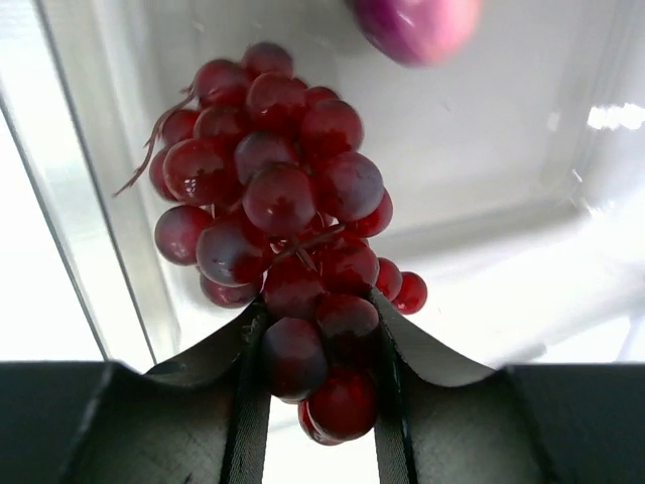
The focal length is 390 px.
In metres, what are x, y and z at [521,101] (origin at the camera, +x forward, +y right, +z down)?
(0.276, 0.142, -0.098)

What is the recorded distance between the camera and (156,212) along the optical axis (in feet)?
0.72

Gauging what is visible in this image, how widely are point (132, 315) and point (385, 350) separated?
0.656 ft

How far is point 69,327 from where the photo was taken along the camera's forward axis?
0.23 meters

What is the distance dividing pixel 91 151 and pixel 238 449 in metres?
0.17

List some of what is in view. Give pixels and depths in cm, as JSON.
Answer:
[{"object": "onion", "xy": [418, 24], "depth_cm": 16.3}, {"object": "berries", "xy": [277, 193], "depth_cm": 11.0}]

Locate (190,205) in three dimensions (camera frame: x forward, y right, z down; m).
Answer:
(0.128, -0.042, -0.011)

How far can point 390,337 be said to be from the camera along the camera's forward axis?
94mm

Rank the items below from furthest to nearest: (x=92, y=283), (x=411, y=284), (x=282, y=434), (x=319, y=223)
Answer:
(x=282, y=434)
(x=92, y=283)
(x=411, y=284)
(x=319, y=223)

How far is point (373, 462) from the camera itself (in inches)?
16.87

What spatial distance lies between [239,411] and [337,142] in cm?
8.6

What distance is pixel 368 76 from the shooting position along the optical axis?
22.6 centimetres

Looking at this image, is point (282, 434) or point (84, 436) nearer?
point (84, 436)

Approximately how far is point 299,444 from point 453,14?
1.169 feet

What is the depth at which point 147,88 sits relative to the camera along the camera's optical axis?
19.0 cm

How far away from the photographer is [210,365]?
76 mm

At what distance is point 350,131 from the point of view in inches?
5.10

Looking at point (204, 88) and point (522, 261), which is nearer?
point (204, 88)
